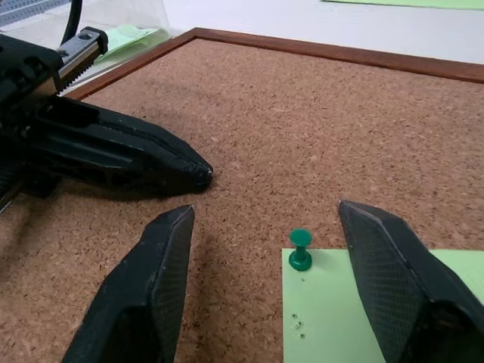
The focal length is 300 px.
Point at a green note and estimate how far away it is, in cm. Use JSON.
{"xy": [356, 302], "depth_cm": 8.8}
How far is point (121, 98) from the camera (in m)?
0.210
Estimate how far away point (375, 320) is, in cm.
8.1
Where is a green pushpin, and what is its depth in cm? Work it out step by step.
Location: (300, 249)
Endpoints: (300, 228), (300, 271)
Size in the image = 271 - 228 = 43 px
Actual size: about 1.4 cm
Depth = focal length * actual size / size in the image = 300 * 1.4 / 43 = 9.8 cm
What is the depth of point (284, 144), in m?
0.145
